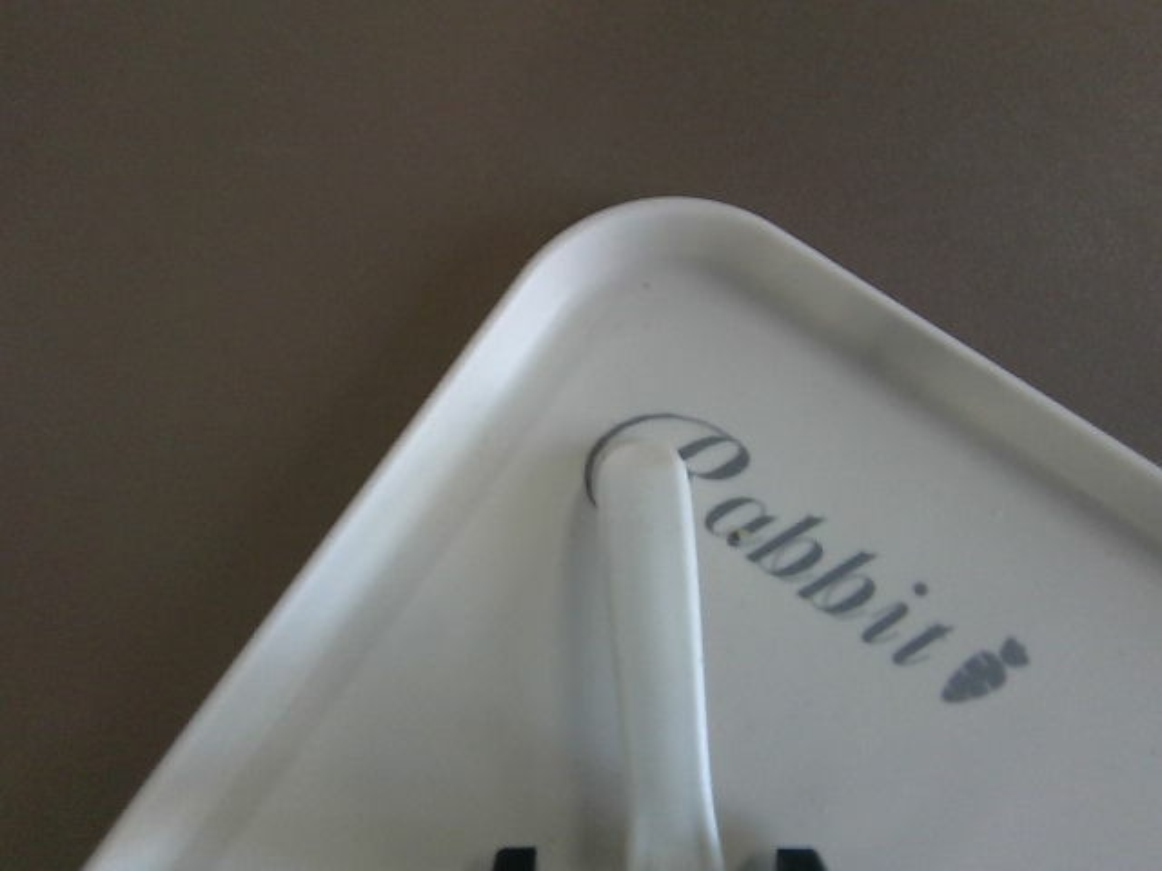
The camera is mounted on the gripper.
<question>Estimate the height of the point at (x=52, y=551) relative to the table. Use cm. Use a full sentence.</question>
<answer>Relative to the table, the height of the point at (x=52, y=551) is 0.0 centimeters.</answer>
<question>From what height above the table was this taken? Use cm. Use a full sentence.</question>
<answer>The lens's height over the table is 16.7 centimeters.</answer>
